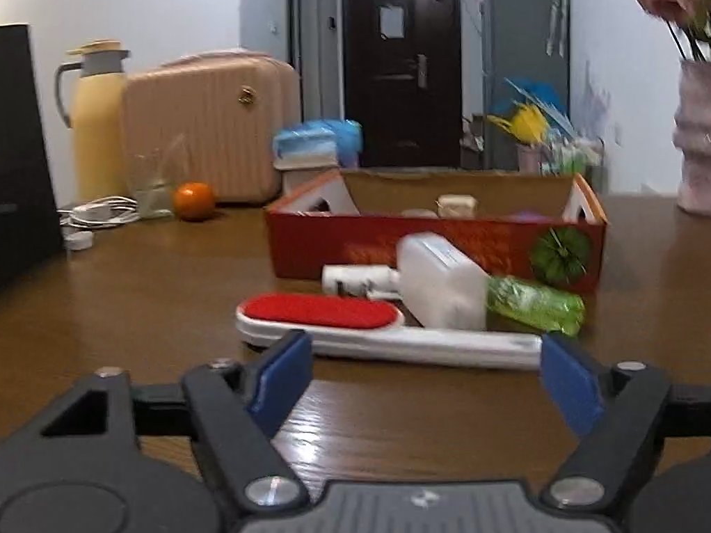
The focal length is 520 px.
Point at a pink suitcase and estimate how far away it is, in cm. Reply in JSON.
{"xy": [203, 132], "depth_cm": 75.8}
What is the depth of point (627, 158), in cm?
190.3
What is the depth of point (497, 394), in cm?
31.6
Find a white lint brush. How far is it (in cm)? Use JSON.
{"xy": [355, 325], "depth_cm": 35.5}
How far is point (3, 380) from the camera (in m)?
0.29
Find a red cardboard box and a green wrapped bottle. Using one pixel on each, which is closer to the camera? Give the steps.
Red cardboard box: at (333, 241), depth ≈ 48.7 cm
Green wrapped bottle: at (536, 306), depth ≈ 38.9 cm
Depths: 38.9 < 48.7
Closer: green wrapped bottle
